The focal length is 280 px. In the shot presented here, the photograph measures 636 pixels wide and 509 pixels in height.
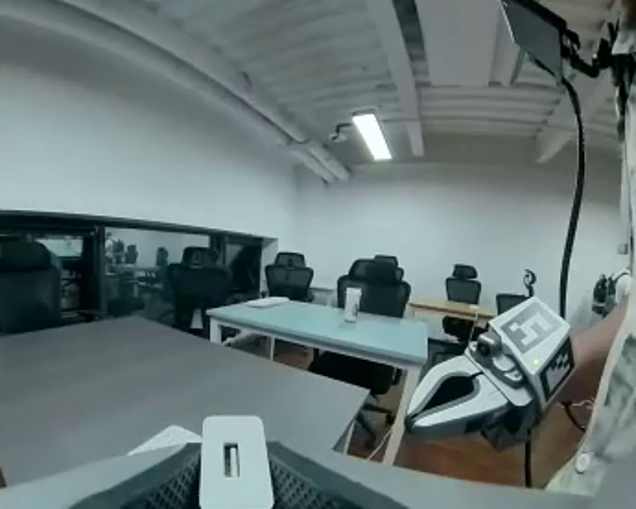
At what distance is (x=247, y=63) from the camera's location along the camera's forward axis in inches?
93.36

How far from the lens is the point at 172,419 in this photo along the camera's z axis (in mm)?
435

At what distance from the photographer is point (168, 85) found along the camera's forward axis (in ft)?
6.854

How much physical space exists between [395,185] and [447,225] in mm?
875

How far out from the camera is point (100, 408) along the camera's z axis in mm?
395

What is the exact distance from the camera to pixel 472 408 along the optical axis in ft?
0.842

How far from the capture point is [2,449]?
0.603ft

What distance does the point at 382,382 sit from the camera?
1501 millimetres

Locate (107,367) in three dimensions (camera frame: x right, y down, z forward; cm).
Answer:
(-57.1, 30.6, 57.6)

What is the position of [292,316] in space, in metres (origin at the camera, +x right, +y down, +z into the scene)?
(-0.139, 0.351, 1.580)

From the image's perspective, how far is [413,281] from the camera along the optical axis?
3.889 metres

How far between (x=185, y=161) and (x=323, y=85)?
1605 mm

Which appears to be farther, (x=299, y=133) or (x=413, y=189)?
(x=413, y=189)

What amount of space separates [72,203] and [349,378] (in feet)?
6.766

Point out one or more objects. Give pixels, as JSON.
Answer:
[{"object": "small white charger block", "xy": [236, 463]}]

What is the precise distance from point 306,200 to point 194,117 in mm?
2349

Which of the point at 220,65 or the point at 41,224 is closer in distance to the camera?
the point at 41,224

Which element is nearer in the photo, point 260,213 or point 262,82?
point 262,82
